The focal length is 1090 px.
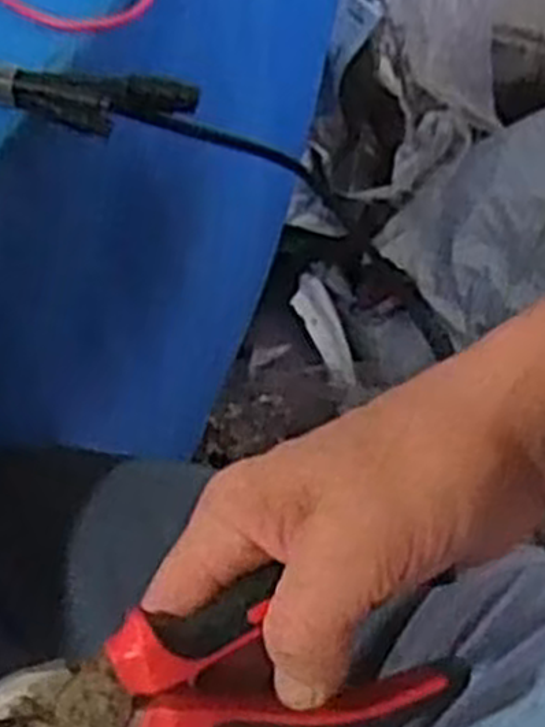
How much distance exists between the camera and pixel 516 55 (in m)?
1.103

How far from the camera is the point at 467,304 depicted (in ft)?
3.641

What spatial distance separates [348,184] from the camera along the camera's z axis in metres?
1.064

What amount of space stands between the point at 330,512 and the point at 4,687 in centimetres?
10.2

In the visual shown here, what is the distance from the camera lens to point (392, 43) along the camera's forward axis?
1011mm

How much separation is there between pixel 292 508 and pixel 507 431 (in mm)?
61

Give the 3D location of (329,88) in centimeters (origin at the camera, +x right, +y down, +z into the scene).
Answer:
(4.6, -23.3, 100.4)

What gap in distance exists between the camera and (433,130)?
1065mm

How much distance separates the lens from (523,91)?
1130 millimetres

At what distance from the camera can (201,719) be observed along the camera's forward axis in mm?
301

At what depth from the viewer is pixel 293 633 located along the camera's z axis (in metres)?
0.288

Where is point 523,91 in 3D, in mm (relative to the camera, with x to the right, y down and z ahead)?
(237, -254, 1130)

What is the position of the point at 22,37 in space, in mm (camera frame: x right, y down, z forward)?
(-121, -153, 543)

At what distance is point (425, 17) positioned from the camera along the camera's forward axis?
1032 mm
